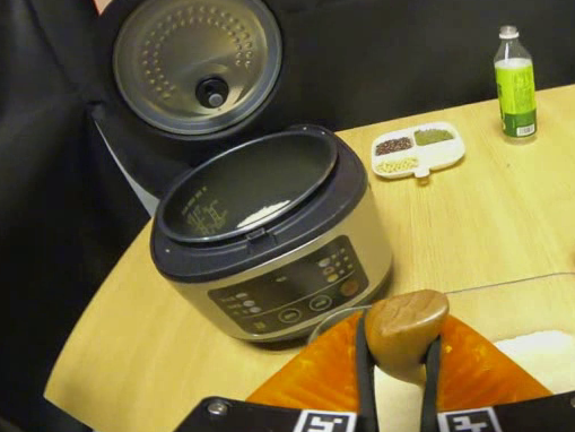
Prompt: Please tell me the depth of pixel (395, 236) as seen from the camera. Report lengths in centimeters. Answer in JSON.
Response: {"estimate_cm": 44.3}

Prompt: Tell me the distance from the viewpoint to pixel (549, 101). Report lengths in centimeters. Answer in JSON.
Response: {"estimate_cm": 57.5}

Prompt: How far is pixel (386, 63) beyond pixel (542, 344) as seen from the camera, in centimeters? Answer in JSON.
Response: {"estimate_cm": 46.4}

Prompt: Which is the closer of the two, pixel (554, 378) or pixel (206, 179)? Answer in JSON.
Response: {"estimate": "pixel (554, 378)"}

Prompt: depth from camera for pixel (182, 217)
Report lengths in centimeters. Answer in JSON.
Response: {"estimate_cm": 40.6}

